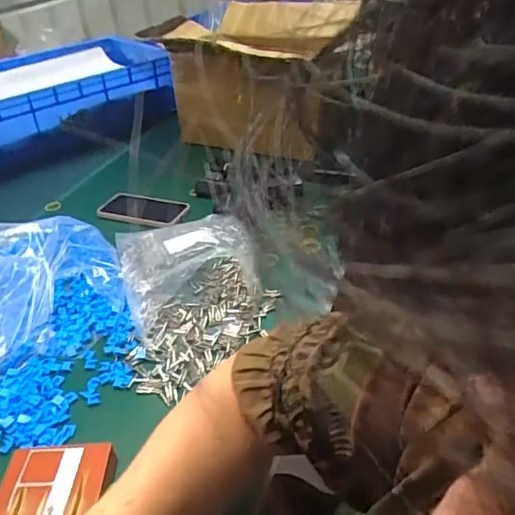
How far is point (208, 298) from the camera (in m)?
0.71
